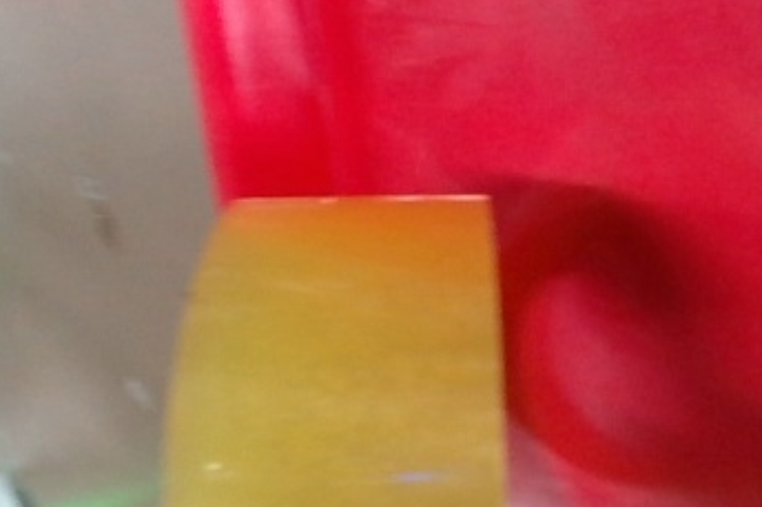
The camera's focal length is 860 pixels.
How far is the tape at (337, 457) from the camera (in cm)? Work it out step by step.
Physical span ≈ 4.6 cm
Edges: (167, 482), (503, 482)
Span in the image = 503 - 167 = 336 px
Depth = focal length · physical span / span in the image = 860 · 4.6 / 336 = 11.8 cm
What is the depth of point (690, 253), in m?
0.169
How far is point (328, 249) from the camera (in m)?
0.137
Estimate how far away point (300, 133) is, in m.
0.256
